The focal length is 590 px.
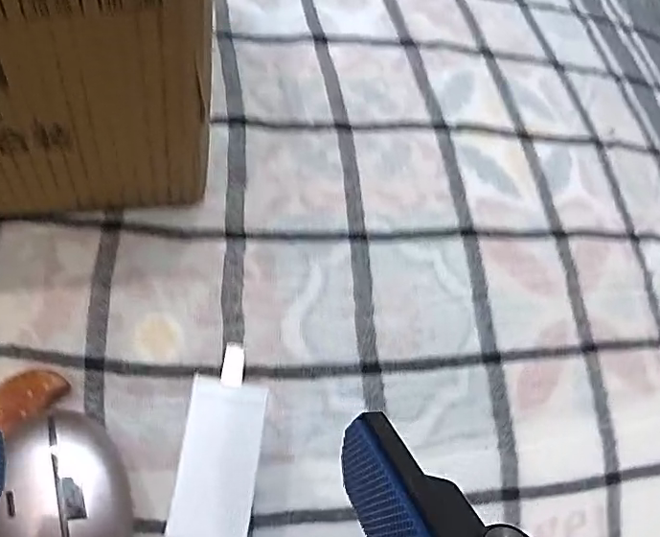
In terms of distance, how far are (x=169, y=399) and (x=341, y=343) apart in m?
0.069

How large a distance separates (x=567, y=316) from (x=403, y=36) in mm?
174

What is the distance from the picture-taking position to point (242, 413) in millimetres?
165

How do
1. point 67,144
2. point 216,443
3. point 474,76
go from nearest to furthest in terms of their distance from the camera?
point 216,443 < point 67,144 < point 474,76

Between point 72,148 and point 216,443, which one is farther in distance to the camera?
point 72,148

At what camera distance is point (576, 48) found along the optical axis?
35.2 centimetres

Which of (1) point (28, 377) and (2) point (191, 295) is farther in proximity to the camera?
(2) point (191, 295)

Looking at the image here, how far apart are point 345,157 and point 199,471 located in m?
0.161

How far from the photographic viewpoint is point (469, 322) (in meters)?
0.243

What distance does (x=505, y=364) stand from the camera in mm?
238

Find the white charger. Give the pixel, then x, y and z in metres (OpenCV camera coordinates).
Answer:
[218, 468], at (-0.029, 0.056, 0.157)

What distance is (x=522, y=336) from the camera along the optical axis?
0.807 feet

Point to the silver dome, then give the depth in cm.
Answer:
(61, 506), 15.2 cm

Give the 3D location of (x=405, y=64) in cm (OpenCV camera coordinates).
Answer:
(4.5, -10.8, 30.6)

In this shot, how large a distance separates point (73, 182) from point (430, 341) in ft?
0.501

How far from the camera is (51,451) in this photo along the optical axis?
160 mm

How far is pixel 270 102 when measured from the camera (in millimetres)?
274

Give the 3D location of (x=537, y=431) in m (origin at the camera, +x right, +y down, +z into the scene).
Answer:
(0.089, 0.065, 0.228)

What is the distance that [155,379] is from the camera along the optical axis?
0.205 m
